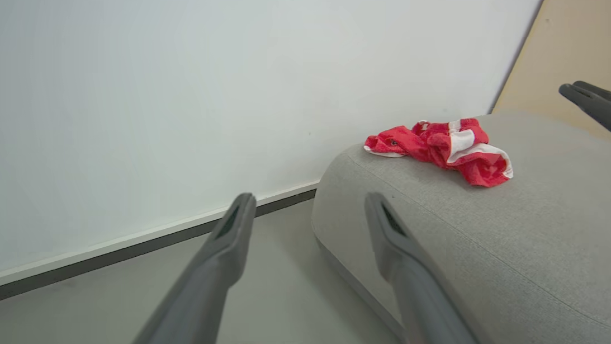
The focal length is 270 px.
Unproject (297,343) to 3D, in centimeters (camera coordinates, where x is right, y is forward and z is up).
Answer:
(-1.7, 55.0, -35.7)

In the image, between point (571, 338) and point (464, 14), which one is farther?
point (464, 14)

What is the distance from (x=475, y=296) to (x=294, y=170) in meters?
0.597

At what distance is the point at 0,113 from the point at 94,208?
236 mm

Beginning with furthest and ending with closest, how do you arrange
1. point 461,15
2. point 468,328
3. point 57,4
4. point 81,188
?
point 461,15 > point 81,188 > point 57,4 > point 468,328

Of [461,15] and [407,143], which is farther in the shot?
[461,15]

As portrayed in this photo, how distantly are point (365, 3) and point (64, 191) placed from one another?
82.2 cm

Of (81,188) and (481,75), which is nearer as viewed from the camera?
(81,188)

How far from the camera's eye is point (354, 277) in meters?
0.603

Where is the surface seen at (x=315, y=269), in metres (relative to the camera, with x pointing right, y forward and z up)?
(0.026, 0.721, -0.262)

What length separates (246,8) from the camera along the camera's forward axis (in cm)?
55.8

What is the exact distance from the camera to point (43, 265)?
0.539 m

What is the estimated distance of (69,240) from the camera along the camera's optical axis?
1.840 feet

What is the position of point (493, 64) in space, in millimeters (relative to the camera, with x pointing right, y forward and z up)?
(938, 1343, 538)

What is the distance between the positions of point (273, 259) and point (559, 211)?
0.611m

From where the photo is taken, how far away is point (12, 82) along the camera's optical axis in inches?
15.68

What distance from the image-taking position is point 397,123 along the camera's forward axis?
1.091 meters

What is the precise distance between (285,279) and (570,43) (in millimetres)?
1596

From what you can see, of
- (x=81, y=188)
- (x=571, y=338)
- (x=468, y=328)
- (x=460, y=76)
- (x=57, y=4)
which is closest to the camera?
(x=468, y=328)

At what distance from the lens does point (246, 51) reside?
1.974ft

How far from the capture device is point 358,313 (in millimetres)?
628

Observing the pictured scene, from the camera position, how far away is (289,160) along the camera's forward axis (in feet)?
2.756

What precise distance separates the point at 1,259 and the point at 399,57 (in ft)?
3.756
